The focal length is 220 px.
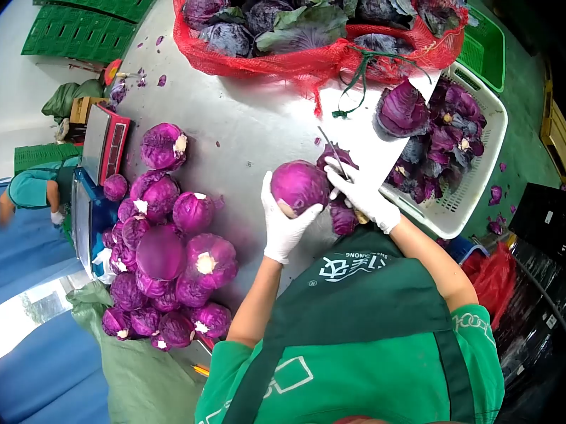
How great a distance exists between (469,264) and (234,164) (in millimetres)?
1095

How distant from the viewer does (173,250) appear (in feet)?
1.303

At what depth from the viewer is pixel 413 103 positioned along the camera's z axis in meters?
0.340

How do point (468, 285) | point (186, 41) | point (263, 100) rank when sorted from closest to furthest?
point (468, 285), point (186, 41), point (263, 100)

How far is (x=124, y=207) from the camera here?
0.559 metres

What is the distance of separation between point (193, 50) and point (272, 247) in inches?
15.83

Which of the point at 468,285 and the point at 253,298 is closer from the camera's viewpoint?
the point at 468,285

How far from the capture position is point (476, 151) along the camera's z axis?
0.558 metres

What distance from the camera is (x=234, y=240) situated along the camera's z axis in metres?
0.562

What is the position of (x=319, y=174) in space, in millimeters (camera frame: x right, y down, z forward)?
(67, -67, 386)

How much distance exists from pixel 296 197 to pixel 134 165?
0.618 meters

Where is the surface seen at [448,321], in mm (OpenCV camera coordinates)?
(193, 123, 170)

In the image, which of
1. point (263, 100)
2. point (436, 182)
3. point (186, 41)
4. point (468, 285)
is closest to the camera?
point (468, 285)

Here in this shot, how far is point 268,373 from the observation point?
0.582ft

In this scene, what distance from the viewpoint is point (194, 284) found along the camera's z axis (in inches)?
20.06

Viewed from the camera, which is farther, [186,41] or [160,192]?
[160,192]

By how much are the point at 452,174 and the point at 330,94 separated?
598mm

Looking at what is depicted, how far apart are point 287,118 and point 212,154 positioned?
8.25 inches

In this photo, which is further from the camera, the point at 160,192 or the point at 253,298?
the point at 160,192

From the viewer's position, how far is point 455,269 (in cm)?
25.1

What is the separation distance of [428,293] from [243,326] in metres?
0.303

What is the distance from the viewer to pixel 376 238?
0.401 metres

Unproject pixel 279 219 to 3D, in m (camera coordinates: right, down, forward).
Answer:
(-0.006, 0.013, 0.379)
